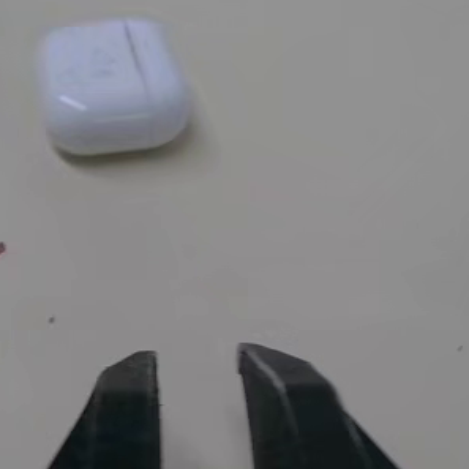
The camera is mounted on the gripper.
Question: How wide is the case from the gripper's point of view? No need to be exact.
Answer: Around 0.04 metres.

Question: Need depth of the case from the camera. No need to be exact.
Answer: Around 0.18 metres.

